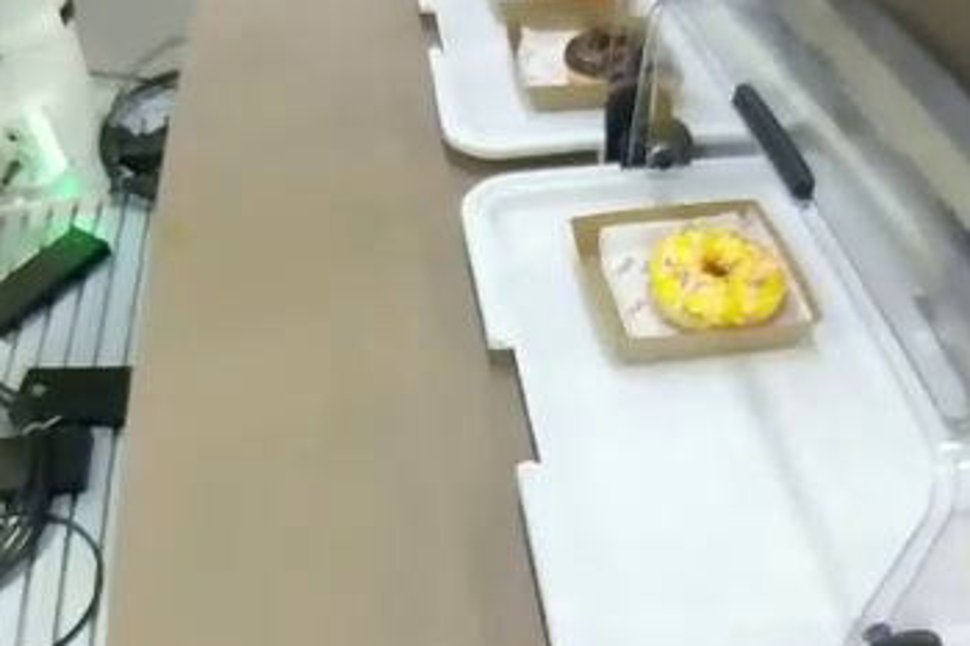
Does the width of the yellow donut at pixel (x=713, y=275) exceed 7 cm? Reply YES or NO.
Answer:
YES
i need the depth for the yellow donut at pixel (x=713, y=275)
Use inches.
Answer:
25.9 in
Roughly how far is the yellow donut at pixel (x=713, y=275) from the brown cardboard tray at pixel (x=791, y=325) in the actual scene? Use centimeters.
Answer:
6.4 cm
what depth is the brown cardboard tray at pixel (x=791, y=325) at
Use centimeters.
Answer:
63.1 cm
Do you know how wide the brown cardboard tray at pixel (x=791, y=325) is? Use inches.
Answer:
6.0 in
